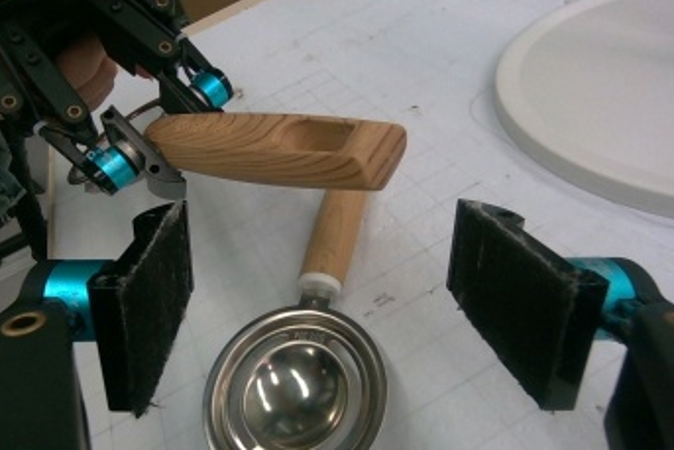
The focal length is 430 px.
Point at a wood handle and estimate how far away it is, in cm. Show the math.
Pixel: (333, 238)
Edge pixels: (314, 228), (354, 239)
Apparent span = sqrt((354 - 314)^2 + (239 - 228)^2) = 41 px
Actual span: about 2.0 cm
Distance from the camera = focal length * actual span / apparent span = 430 * 2.0 / 41 = 21.0 cm
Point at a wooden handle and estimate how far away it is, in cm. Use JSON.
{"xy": [303, 150], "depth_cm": 10.1}
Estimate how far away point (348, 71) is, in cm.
33.6
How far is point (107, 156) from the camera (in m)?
0.159
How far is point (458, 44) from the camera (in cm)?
31.7
